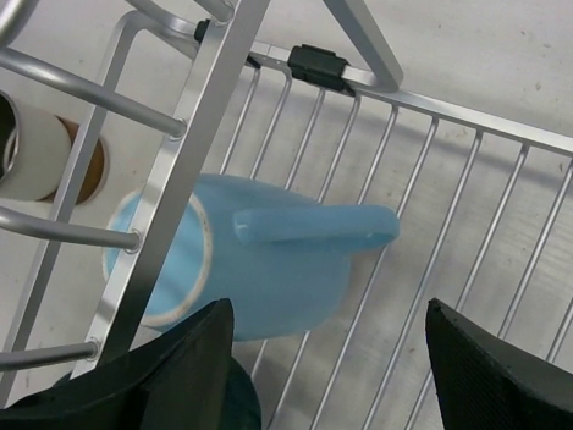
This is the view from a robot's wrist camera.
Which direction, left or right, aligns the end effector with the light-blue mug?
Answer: left
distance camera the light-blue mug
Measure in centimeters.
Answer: 18.9
